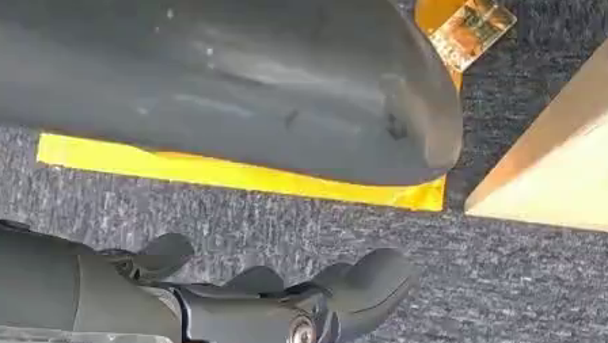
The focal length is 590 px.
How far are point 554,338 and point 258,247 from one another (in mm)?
332

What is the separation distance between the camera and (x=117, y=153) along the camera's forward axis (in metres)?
0.77

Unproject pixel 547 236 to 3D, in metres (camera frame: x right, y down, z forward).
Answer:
(0.256, 0.067, 0.649)

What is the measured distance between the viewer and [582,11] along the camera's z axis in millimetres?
661

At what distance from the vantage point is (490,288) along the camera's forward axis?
2.159ft

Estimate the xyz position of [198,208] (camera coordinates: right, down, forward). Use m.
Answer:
(-0.133, 0.045, 0.737)

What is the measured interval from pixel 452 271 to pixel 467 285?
0.02m

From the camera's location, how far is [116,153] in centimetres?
77.0

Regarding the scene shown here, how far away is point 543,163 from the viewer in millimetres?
175

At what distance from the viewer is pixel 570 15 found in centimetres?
66.4

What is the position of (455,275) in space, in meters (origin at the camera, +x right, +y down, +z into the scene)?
(0.163, 0.113, 0.666)

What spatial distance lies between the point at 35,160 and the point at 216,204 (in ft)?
0.91

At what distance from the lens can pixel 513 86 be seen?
0.67m

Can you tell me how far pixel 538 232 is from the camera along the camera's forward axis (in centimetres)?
65.1

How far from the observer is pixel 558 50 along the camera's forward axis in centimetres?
66.3
